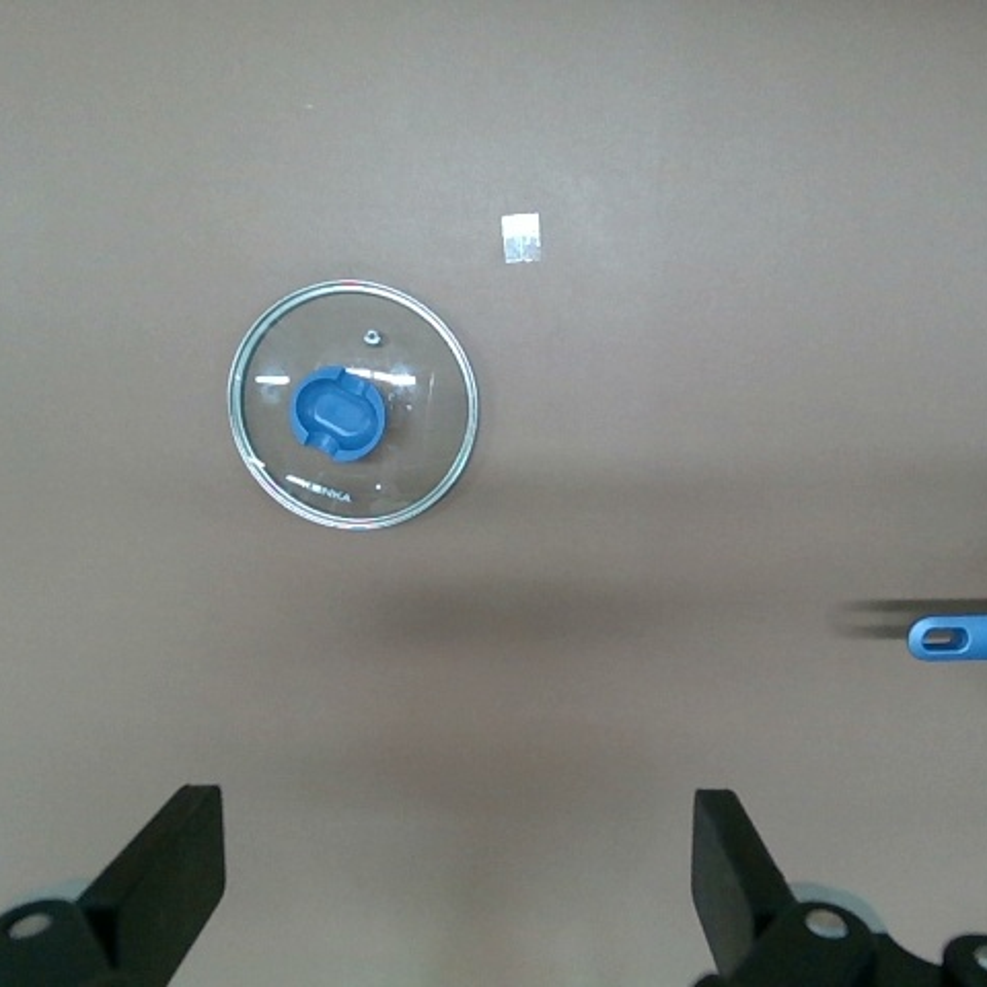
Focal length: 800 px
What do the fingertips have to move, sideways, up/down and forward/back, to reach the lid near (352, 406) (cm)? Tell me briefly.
Move the gripper 9.0cm left, 9.3cm up and 34.5cm forward.
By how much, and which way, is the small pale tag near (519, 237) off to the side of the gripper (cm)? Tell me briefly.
For the small pale tag near (519, 237): 1.4cm right.
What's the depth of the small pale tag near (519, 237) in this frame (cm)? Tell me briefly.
The camera is 52.7cm from the small pale tag near (519, 237).
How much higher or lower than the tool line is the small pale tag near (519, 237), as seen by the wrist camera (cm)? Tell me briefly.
20.5cm up.
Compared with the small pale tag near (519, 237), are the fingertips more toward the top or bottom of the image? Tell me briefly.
The fingertips are nearer the bottom of the image than the small pale tag near (519, 237).
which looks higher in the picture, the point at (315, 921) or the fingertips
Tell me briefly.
In the picture, the fingertips appear higher than the point at (315, 921).
